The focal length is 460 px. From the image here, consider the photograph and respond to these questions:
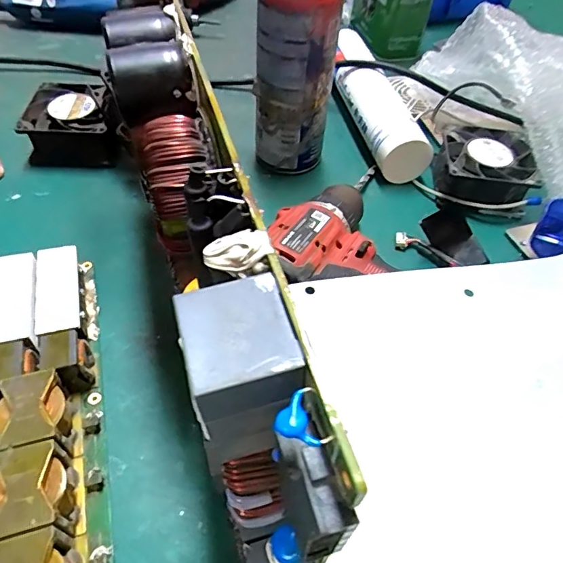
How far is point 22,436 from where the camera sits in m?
0.240

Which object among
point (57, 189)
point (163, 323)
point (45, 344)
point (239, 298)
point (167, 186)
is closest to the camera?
point (239, 298)

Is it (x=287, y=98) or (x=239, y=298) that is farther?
(x=287, y=98)

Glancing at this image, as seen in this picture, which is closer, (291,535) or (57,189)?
(291,535)

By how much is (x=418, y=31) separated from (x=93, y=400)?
53.7 centimetres

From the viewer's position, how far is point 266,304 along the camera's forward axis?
0.105 m

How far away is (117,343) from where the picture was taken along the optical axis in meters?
0.322

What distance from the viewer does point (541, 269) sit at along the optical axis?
32.5 cm

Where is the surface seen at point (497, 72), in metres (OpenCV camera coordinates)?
(0.200, -0.193, 0.427)

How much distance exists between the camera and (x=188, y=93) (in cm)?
18.3

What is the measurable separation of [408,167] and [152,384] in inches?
11.44

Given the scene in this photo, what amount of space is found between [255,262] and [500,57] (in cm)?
40.7

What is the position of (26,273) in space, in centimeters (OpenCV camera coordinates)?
(-17.0, -0.5, 30.8)

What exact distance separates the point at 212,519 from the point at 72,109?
0.370 metres

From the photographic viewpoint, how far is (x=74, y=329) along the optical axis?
0.932 feet

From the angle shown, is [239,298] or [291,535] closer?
[239,298]

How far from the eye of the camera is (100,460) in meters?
0.270

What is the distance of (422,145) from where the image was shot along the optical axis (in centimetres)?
40.4

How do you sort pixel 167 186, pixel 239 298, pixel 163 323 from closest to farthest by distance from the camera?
pixel 239 298
pixel 167 186
pixel 163 323

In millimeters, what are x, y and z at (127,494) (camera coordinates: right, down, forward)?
(-87, 120, 260)

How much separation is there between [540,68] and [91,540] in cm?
47.6

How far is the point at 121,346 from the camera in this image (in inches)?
12.63

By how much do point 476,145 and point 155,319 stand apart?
322 millimetres
